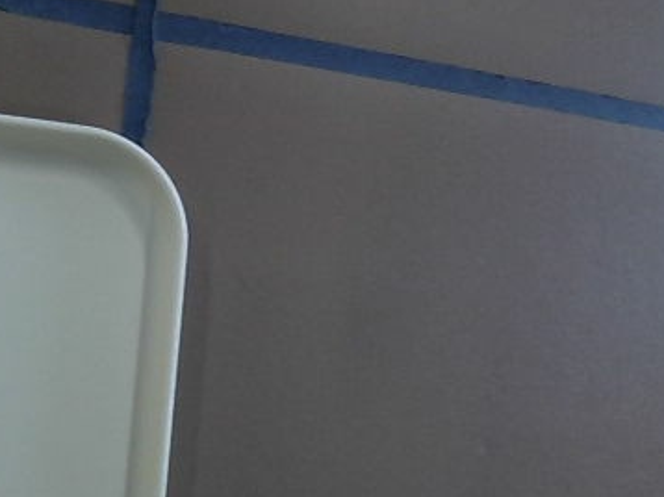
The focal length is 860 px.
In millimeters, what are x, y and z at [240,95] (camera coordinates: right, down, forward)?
(-32, -53, 297)

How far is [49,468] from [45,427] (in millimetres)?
13

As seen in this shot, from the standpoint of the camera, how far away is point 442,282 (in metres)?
0.32

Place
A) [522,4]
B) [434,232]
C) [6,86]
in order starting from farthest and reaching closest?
[522,4], [434,232], [6,86]

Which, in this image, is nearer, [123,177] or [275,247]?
[123,177]

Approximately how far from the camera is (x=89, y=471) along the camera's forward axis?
264 mm

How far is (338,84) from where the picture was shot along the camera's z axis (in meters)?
0.31

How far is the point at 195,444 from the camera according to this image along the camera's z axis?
282 millimetres

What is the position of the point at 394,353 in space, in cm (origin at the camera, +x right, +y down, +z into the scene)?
(2.2, 3.8, 31.4)

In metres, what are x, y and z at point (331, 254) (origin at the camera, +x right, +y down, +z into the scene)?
(0.000, 0.002, 0.307)

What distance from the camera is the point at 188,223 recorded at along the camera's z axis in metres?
0.29

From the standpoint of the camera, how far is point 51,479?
259mm

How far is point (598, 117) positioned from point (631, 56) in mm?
31

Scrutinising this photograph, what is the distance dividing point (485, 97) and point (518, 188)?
3.7cm

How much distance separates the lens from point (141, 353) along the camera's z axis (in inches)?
10.74

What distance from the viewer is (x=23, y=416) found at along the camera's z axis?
0.26 metres

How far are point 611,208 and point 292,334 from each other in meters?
0.14

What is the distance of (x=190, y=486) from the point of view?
28.0 centimetres

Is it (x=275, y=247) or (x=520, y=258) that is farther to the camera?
(x=520, y=258)

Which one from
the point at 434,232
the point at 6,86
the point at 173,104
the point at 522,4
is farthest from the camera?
the point at 522,4

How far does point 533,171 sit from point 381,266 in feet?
0.25

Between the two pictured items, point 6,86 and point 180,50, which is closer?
point 6,86

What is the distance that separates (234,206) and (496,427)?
0.426 feet
